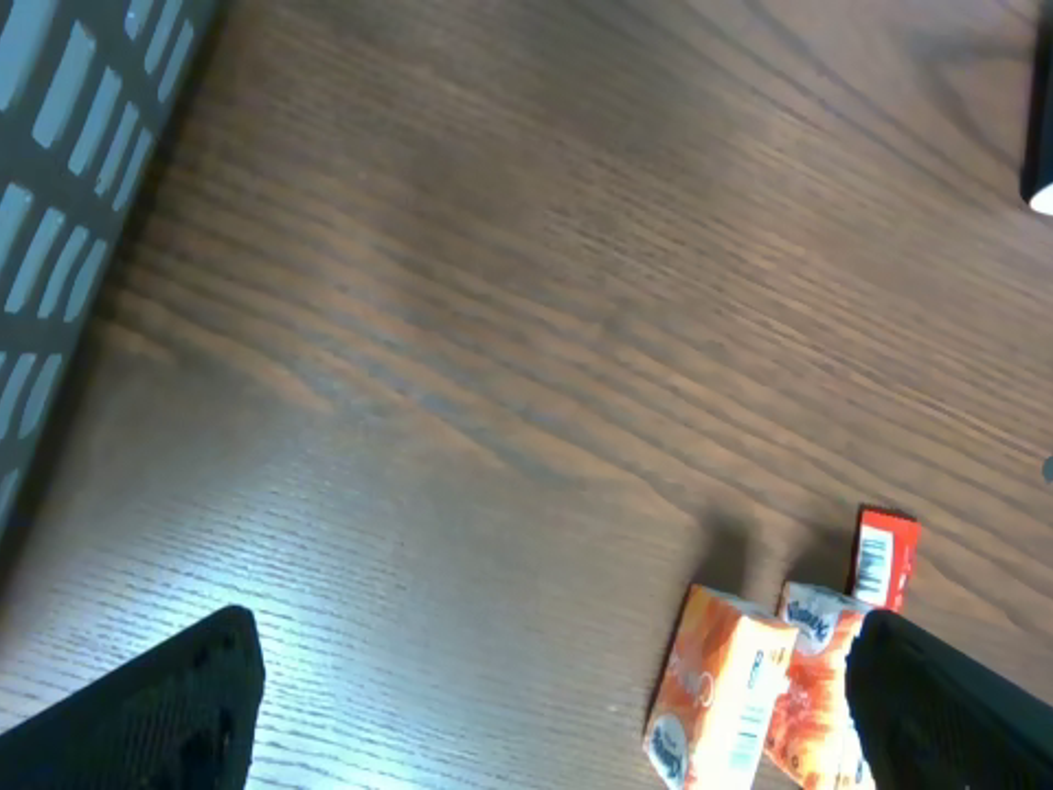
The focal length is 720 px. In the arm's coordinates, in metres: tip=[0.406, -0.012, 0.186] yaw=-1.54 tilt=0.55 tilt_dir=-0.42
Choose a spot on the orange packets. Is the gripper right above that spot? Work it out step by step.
Orange packets: pixel (722, 681)
Spot straight below the gripper: (420, 494)
Gap right in the picture ~ 0.105 m
Gap up in the picture ~ -0.064 m
Picture right, in the arm's axes = (cos(yaw), sin(yaw)) = (cos(-1.54), sin(-1.54)) = (0.031, -1.000)
Picture up, in the arm's axes = (-sin(yaw), cos(yaw)) = (1.000, 0.031)
Move = gap right * picture right + gap up * picture up = 0.105 * (0.031, -1.000) + (-0.064) * (1.000, 0.031) = (-0.061, -0.107) m
Target = tip + move = (0.406, -0.012) + (-0.061, -0.107) = (0.345, -0.119) m
Length of the move = sqrt((-0.061)**2 + (-0.107)**2) = 0.123 m
Lined up (within 0.02 m)? 0.123 >= 0.02, so no
